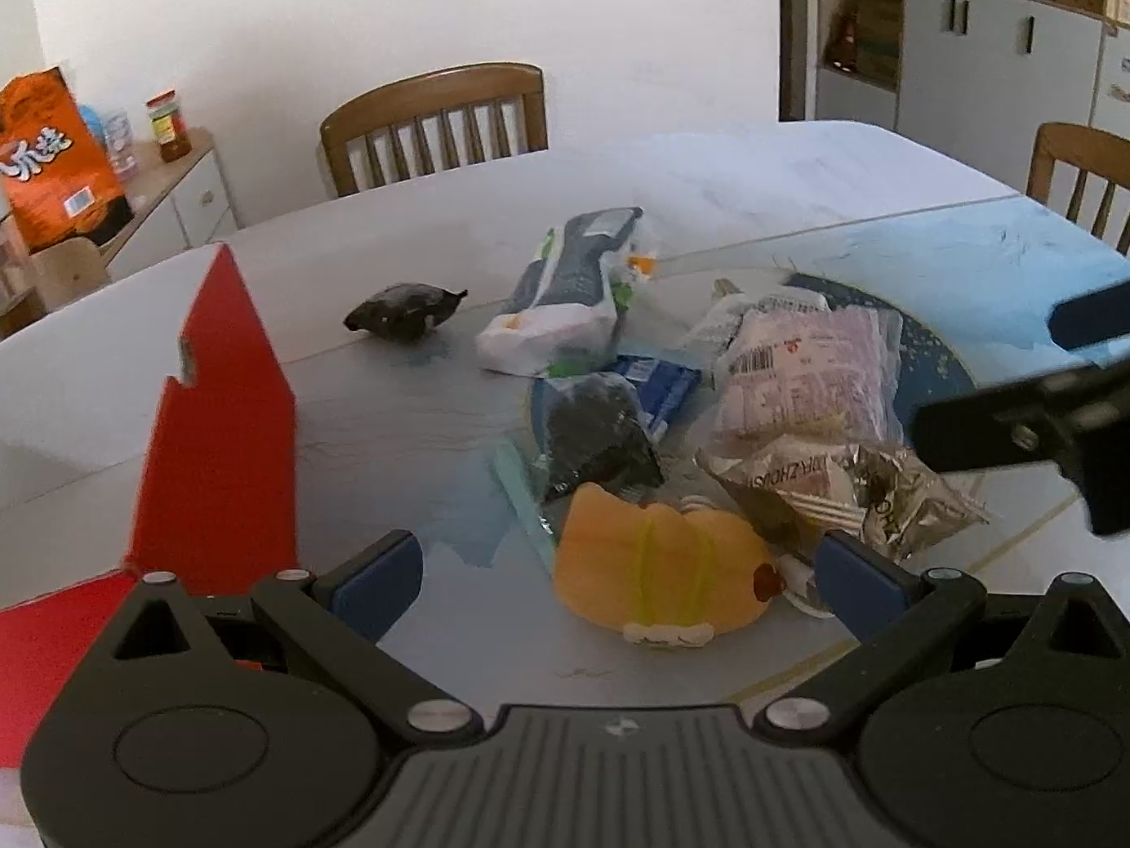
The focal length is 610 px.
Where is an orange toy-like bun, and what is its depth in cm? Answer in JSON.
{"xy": [667, 581], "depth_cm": 18.4}
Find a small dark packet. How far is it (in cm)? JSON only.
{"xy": [406, 313], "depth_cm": 34.3}
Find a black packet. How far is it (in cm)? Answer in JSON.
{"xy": [598, 434], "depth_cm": 24.3}
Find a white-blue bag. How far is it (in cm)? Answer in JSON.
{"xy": [569, 295], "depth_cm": 30.0}
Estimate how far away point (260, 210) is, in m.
1.09
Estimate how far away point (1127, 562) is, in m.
0.20
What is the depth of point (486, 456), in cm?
28.8
